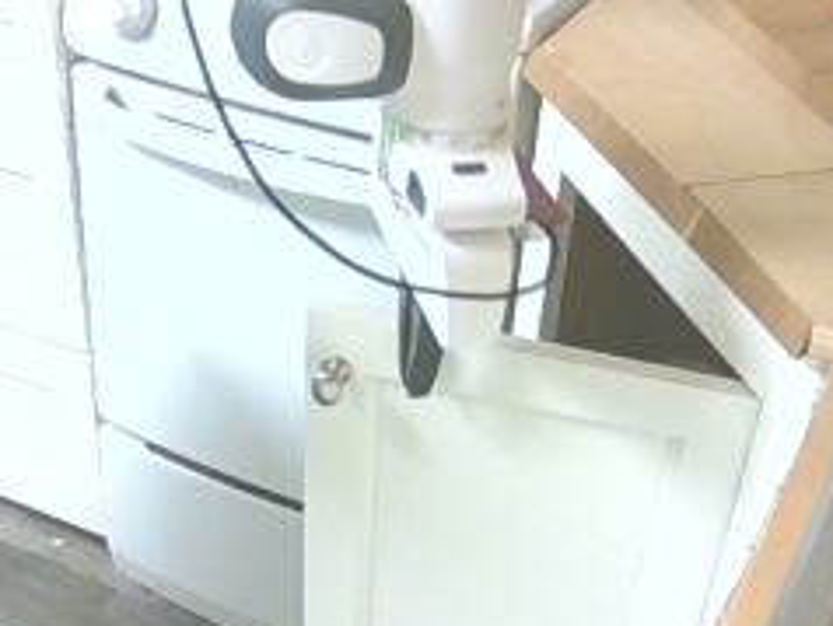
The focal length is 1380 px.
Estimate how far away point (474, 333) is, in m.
0.86
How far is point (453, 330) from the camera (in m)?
0.86
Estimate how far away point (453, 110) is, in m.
0.83
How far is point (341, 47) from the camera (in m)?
0.80
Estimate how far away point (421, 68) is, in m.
0.82
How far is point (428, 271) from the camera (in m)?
0.89
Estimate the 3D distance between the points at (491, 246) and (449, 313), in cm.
4.8
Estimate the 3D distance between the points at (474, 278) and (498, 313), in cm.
3.1
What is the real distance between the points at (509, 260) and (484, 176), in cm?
5.3
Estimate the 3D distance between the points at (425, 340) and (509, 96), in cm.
18.9
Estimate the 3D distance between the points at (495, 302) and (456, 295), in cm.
2.6
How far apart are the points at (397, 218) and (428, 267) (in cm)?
7.8
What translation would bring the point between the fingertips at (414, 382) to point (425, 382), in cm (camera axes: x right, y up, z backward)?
0.7, 0.0, 1.0
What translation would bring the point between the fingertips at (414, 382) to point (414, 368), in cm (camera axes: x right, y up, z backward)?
-0.1, 0.9, 2.3
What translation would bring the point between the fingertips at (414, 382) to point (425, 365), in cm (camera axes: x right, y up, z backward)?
0.7, 1.2, 2.4
